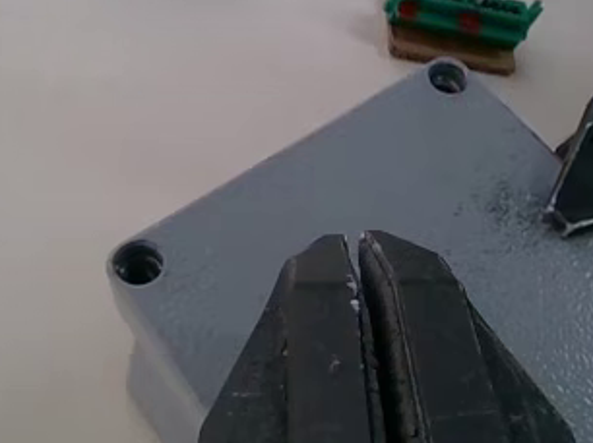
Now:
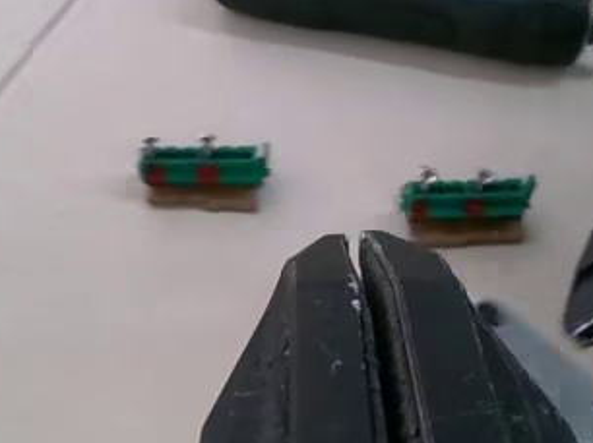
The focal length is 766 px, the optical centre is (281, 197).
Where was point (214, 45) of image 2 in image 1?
out of view
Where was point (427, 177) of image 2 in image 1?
out of view
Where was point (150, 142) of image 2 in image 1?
out of view
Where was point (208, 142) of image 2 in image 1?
out of view
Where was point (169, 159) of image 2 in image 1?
out of view
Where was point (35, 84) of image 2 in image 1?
out of view
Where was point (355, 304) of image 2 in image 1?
on the gripper
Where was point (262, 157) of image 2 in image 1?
out of view
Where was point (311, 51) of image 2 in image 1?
out of view
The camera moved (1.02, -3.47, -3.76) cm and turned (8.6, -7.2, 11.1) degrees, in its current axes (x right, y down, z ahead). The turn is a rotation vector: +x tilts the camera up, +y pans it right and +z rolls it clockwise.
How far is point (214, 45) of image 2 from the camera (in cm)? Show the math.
Same point in image 1: out of view, so can't triangulate
Estimated depth ≈ 33.8 cm
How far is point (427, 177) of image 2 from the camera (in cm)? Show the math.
Same point in image 1: out of view, so can't triangulate
Estimated depth ≈ 26.2 cm
